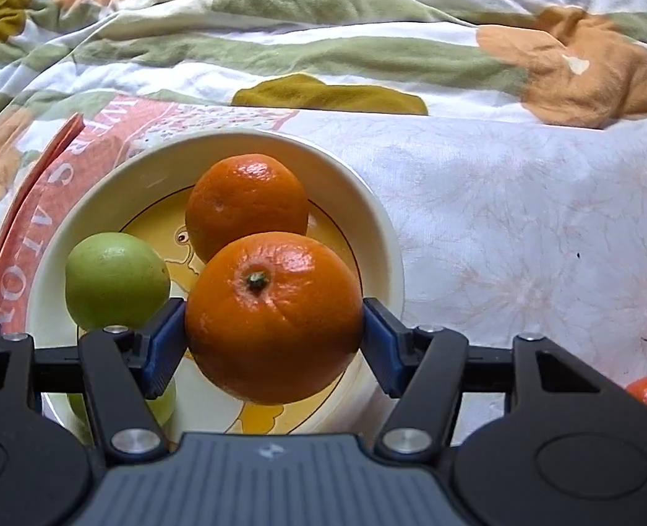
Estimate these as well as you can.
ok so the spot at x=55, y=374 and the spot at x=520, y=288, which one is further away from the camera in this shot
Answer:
The spot at x=520, y=288.
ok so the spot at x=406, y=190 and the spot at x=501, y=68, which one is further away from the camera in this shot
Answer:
The spot at x=501, y=68.
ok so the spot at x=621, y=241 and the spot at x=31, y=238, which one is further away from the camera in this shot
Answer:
The spot at x=31, y=238.
